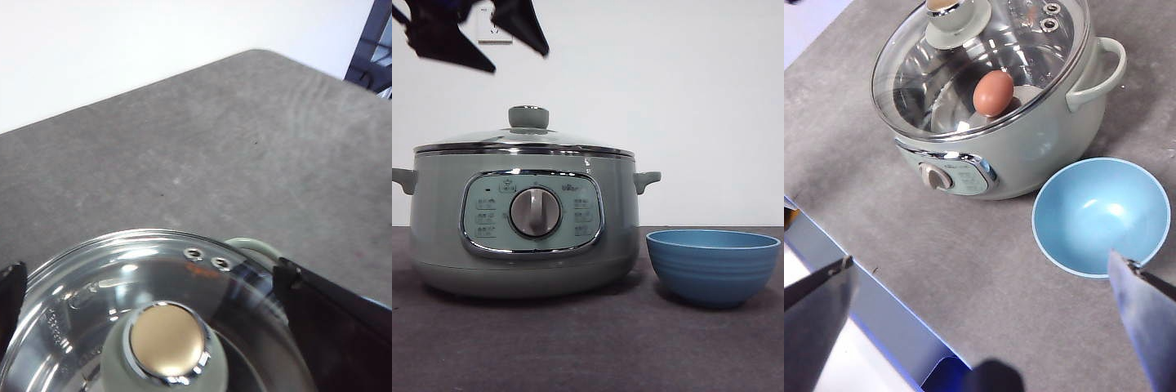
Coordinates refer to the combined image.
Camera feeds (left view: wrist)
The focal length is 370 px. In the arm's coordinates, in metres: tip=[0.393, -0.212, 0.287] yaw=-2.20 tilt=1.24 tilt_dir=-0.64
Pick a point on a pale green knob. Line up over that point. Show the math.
Pale green knob: at (166, 342)
Spot straight below the gripper: (149, 381)
Gap right in the picture ≈ 0.009 m
Gap up in the picture ≈ 0.019 m
Picture right, in the arm's axes = (cos(yaw), sin(yaw)) = (cos(-2.20), sin(-2.20)) = (-0.589, -0.808)
Picture up, in the arm's axes = (-sin(yaw), cos(yaw)) = (0.808, -0.589)
Move = gap right * picture right + gap up * picture up = 0.009 * (-0.589, -0.808) + 0.019 * (0.808, -0.589) = (0.010, -0.018) m
Target = tip + move = (0.393, -0.212) + (0.010, -0.018) = (0.403, -0.230) m
Distance to move = sqrt(0.010^2 + (-0.018)^2) = 0.021 m
Lined up already (within 0.02 m)? 0.021 >= 0.02, so no
